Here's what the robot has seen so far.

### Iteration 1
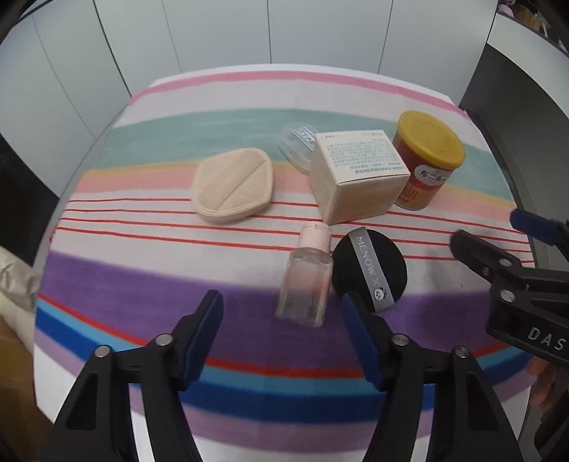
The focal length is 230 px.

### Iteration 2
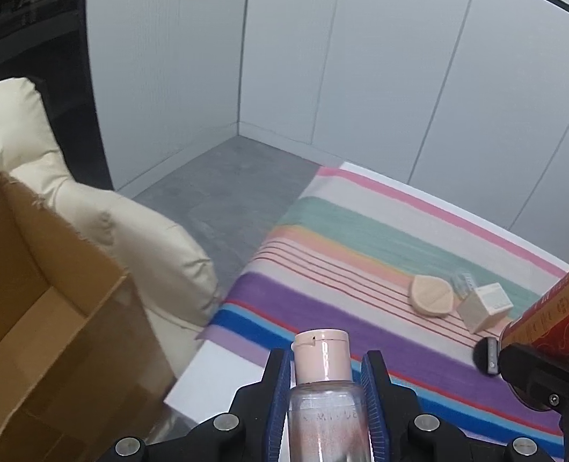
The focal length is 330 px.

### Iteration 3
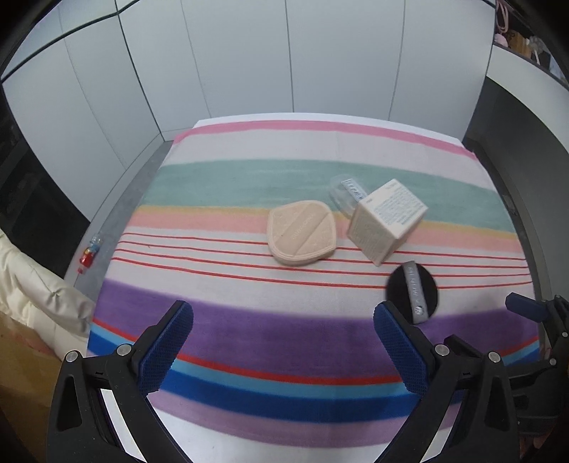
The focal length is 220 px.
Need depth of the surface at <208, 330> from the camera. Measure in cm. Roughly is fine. Approx. 17 cm.
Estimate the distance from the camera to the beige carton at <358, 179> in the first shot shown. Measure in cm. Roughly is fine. Approx. 12 cm.
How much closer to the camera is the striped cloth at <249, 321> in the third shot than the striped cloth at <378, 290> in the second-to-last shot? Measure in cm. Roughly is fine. 25 cm.
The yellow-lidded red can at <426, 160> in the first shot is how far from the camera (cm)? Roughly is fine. Approx. 12 cm.
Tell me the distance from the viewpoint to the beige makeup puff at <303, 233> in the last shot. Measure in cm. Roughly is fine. Approx. 19 cm.
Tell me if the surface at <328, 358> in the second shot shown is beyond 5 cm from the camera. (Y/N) Y.
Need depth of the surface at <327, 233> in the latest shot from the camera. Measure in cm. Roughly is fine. Approx. 19 cm.
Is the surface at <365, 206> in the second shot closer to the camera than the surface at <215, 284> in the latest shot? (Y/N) N.
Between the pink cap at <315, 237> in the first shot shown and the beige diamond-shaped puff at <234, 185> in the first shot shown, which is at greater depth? The beige diamond-shaped puff.
